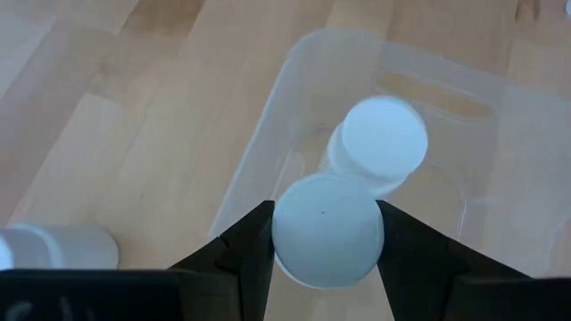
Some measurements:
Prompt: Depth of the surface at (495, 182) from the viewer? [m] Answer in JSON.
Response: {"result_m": 0.197}

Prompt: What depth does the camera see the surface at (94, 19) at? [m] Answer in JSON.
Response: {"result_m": 0.217}

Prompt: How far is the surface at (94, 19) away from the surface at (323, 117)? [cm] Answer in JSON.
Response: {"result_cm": 18.9}

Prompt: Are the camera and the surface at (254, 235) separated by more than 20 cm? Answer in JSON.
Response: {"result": false}

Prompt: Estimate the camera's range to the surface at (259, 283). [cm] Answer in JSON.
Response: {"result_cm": 8.0}

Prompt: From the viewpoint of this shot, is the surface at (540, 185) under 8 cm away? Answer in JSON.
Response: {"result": false}

